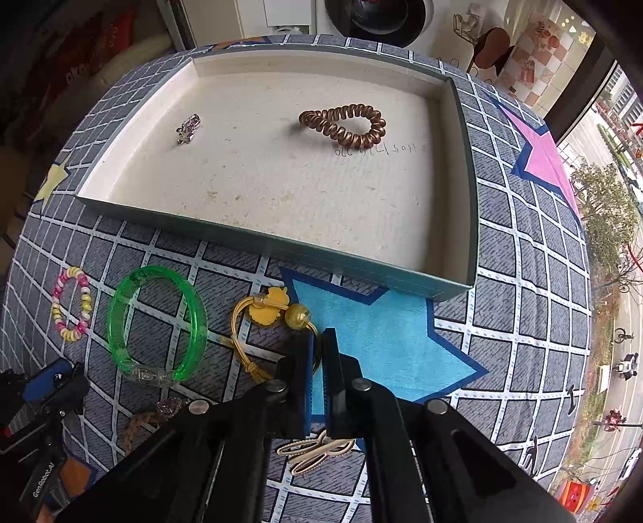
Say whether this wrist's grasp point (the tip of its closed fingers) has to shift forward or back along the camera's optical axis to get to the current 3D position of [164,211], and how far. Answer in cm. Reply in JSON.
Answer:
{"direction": "forward", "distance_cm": 2.1}

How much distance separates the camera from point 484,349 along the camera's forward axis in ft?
0.402

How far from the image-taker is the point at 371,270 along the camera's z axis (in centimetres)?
11.0

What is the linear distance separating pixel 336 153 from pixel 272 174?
0.153 ft

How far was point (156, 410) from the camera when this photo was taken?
11.5cm

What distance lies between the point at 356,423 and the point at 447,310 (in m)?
0.092

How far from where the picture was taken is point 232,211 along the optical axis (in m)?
0.146

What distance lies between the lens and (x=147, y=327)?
130mm

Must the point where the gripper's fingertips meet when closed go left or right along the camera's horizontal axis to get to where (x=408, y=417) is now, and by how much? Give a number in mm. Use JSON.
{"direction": "right", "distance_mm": 30}

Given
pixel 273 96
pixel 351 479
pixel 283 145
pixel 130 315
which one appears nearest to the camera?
pixel 351 479

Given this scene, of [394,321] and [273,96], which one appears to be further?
[273,96]

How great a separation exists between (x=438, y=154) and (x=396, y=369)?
0.156 metres

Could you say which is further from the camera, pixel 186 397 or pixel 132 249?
pixel 132 249

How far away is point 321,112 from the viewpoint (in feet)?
0.508

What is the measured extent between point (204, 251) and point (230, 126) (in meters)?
0.111

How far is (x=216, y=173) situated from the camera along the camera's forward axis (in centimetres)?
15.5

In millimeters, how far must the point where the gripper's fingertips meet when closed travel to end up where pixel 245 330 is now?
39

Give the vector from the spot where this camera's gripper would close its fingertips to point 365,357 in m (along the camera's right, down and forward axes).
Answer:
(0.026, 0.007, -0.005)

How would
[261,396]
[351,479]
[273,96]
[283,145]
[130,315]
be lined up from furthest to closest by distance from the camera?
[273,96], [283,145], [130,315], [351,479], [261,396]

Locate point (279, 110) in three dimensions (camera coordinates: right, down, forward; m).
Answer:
(-0.029, -0.137, 0.172)

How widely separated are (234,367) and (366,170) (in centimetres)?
14.6

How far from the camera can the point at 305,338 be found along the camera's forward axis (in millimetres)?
114

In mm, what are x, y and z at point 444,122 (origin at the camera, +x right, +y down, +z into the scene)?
(114, -134, 165)

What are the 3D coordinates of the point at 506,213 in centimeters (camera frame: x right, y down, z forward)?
(14.9, -4.8, 14.5)

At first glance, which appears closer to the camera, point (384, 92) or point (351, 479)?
point (351, 479)

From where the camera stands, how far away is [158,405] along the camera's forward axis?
0.108 m

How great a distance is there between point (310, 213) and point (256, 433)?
0.119 m
